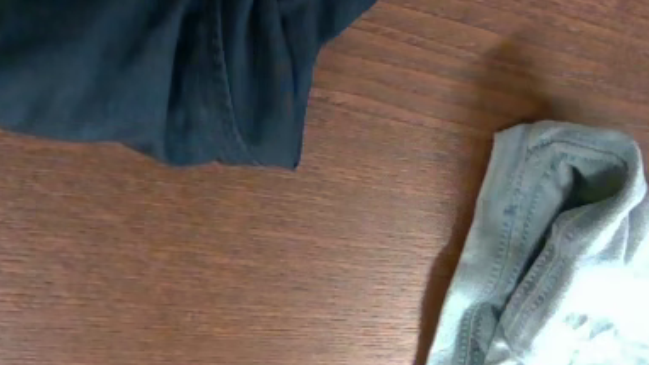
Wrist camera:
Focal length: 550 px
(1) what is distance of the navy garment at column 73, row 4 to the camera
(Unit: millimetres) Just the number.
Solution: 119
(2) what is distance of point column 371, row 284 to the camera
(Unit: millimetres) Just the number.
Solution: 199
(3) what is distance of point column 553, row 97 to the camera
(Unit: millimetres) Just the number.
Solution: 191
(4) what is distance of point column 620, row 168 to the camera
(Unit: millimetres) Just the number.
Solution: 173
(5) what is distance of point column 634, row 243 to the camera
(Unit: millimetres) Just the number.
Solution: 179
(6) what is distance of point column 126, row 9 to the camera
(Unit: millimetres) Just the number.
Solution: 124
